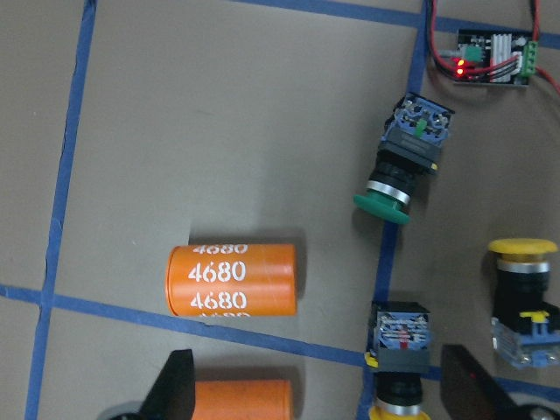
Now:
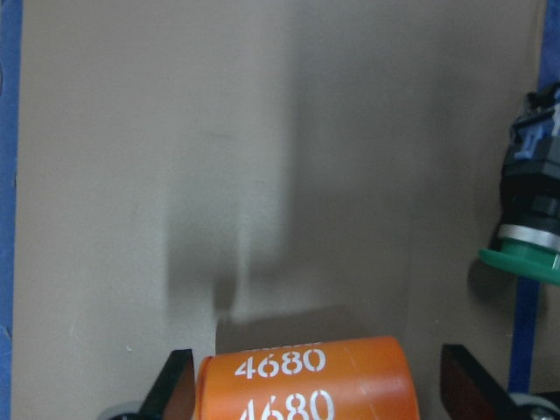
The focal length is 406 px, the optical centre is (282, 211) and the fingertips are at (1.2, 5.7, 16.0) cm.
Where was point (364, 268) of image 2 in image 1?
[286, 205]
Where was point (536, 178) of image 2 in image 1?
[385, 152]
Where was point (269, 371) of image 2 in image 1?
[213, 251]
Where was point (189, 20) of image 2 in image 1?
[193, 40]
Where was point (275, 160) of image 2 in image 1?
[236, 131]
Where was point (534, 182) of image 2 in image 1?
[385, 155]
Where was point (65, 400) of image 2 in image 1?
[90, 271]
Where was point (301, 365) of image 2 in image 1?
[232, 249]
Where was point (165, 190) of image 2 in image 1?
[167, 143]
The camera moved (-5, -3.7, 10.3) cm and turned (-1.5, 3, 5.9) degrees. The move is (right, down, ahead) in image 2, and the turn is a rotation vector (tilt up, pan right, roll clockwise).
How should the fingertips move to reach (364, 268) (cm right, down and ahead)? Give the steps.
Same point in image 1: (286, 205)
Lens distortion: small
Corrected for the turn = (286, 205) rotated by (1.5, -3, -5.9) degrees = (264, 195)
Disparity in x = 264 − 364 = -100 px
Pixels from centre = 264 − 282 = -18 px
Depth = (focal length × move right − pixels from centre × move ahead) / disparity = (406 × (-5) − (-18) × 10.3) / (-100) = (-2030 − (-185.4)) / (-100) = -1844.6 / (-100) = 18.4 cm
Right of the camera = (x − centre x) × depth / focal length = (364 − 282) × 18.4 / 406 = 3.7 cm
Down from the camera = (y − centre y) × depth / focal length = (268 − 211) × 18.4 / 406 = 2.6 cm
From the fingertips = (right, down, depth) − fingertips = (3.7, 2.6, 18.4) − (1.2, 5.7, 16.0) = (2.5, -3.1, 2.4) cm
Between the fingers? no
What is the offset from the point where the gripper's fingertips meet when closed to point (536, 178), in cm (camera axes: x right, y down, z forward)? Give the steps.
Same point in image 1: (385, 152)
Lens distortion: small
Corrected for the turn = (385, 152) rotated by (1.5, -3, -5.9) degrees = (356, 133)
Disparity in x = 356 − 536 = -180 px
Pixels from centre = 356 − 282 = 74 px
Depth = (focal length × move right − pixels from centre × move ahead) / disparity = (406 × (-5) − 74 × 10.3) / (-180) = (-2030 − 762.2) / (-180) = -2792.2 / (-180) = 15.5 cm
Right of the camera = (x − centre x) × depth / focal length = (536 − 282) × 15.5 / 406 = 9.7 cm
Down from the camera = (y − centre y) × depth / focal length = (178 − 211) × 15.5 / 406 = -1.3 cm
From the fingertips = (right, down, depth) − fingertips = (9.7, -1.3, 15.5) − (1.2, 5.7, 16.0) = (8.5, -7.0, -0.5) cm
Between the fingers? no
